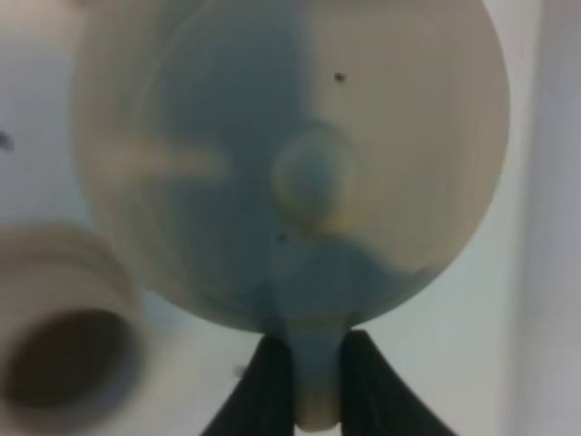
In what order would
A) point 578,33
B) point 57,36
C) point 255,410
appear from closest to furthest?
point 255,410 < point 57,36 < point 578,33

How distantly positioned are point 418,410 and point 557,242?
37.1 centimetres

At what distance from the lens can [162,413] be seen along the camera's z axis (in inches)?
9.80

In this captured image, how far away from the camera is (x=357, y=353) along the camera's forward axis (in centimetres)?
10.3

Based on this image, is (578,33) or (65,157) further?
(578,33)

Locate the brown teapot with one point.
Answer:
(309, 163)

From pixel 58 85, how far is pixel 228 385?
15.2 cm

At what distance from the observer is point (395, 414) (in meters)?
0.08

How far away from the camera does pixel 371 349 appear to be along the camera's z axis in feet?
0.35

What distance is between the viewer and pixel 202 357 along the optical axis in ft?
0.83

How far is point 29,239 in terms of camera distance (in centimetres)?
20.7

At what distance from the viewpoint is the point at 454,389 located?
389 millimetres

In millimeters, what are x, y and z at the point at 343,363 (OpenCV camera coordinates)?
(10, 27, 103)

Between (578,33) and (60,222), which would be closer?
(60,222)

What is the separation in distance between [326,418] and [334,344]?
0.047 ft

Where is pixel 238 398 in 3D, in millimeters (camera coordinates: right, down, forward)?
(-8, 29, 90)

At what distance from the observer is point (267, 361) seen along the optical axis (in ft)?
0.33
